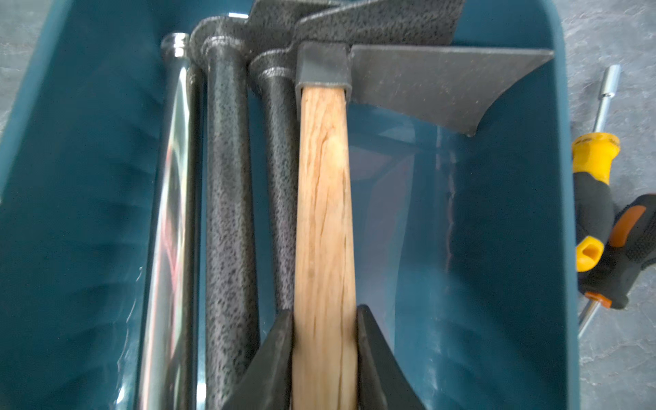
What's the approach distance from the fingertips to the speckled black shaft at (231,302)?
0.006 m
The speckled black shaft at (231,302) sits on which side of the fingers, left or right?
left
